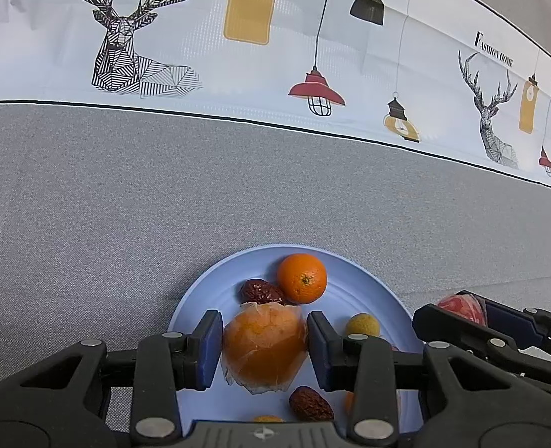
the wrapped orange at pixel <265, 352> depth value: 0.135 meters
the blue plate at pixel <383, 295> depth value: 0.290 meters
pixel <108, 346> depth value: 0.214 meters
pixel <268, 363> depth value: 0.134 meters
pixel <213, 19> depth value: 0.409 meters
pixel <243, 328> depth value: 0.141 meters
